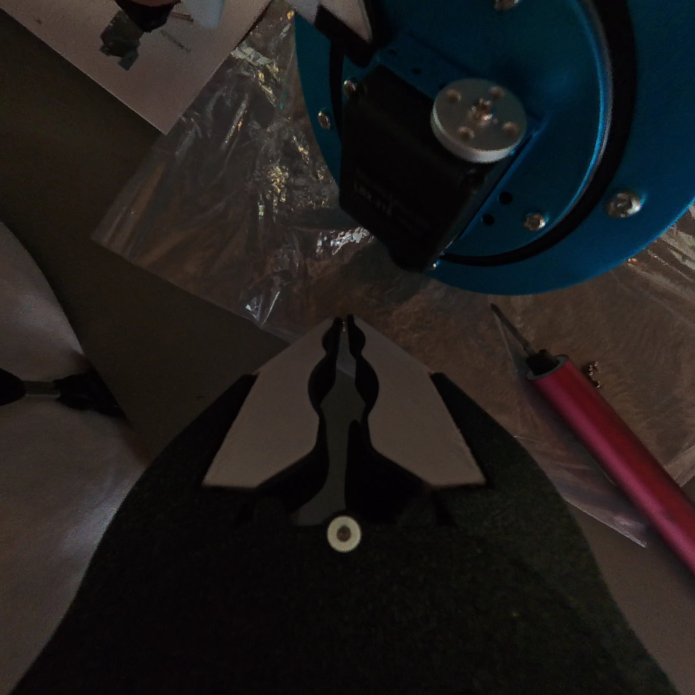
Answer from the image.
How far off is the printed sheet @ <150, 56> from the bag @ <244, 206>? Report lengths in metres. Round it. 0.11 metres
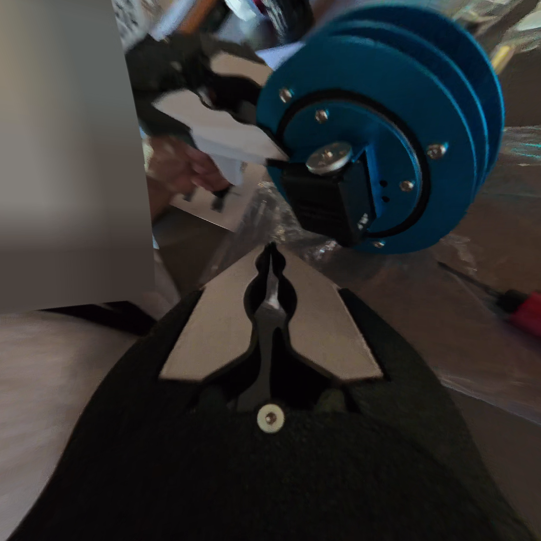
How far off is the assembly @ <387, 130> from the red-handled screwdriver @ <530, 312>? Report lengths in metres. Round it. 0.11 metres
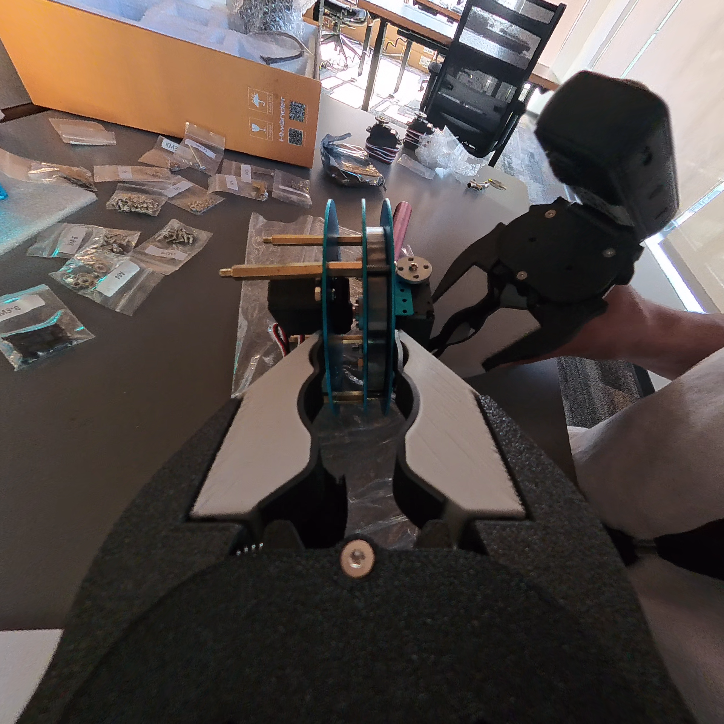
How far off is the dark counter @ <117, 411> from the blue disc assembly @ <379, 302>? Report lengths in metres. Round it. 0.16 metres
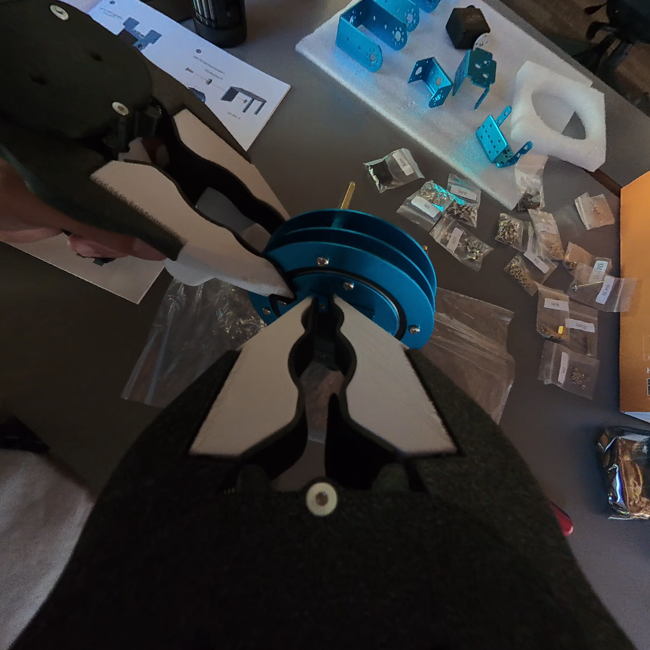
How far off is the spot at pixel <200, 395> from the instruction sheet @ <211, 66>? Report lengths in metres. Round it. 0.38 metres
